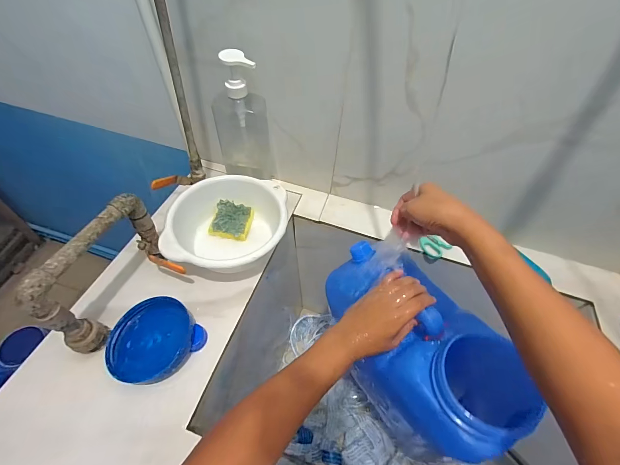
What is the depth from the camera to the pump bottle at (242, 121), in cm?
57.6
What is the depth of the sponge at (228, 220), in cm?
59.9
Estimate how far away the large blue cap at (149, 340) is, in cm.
46.5
